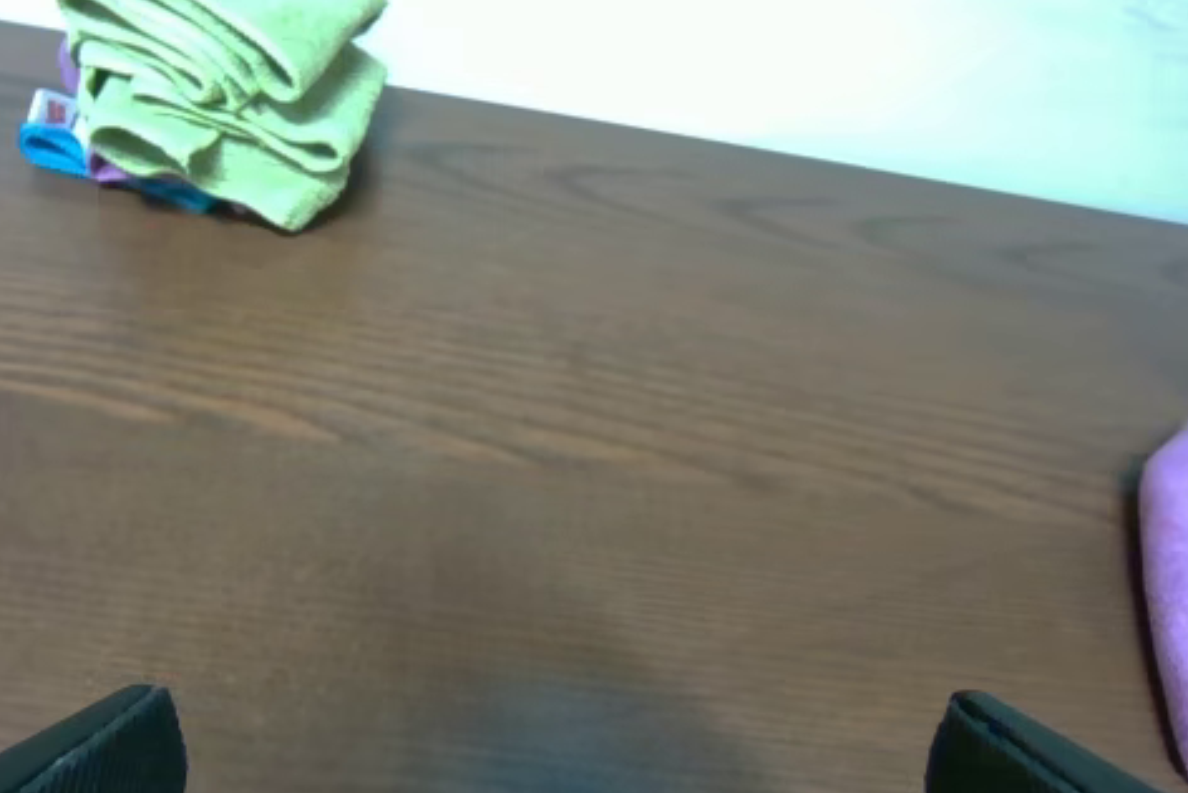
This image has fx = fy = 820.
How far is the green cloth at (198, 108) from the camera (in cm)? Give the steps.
True size ≈ 13.8 cm
Edge pixels: (81, 108), (371, 108)
Apparent size = 371 - 81 = 290 px
Depth = focal length × true size / apparent size = 820 × 13.8 / 290 = 39.0 cm
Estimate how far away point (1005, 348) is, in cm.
45.9
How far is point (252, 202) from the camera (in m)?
0.39
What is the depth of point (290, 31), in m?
0.37
